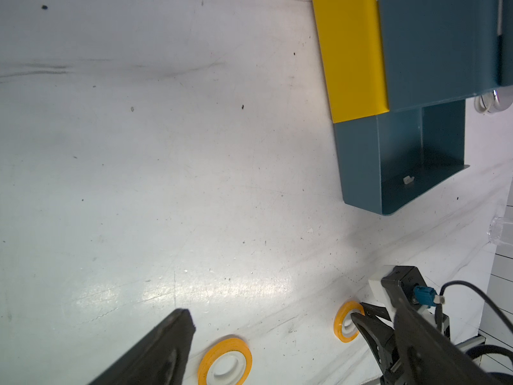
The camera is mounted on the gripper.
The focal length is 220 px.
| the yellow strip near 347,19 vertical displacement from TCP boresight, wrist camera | up 13cm |
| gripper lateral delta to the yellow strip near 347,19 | right 6cm |
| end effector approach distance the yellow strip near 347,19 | 18cm |
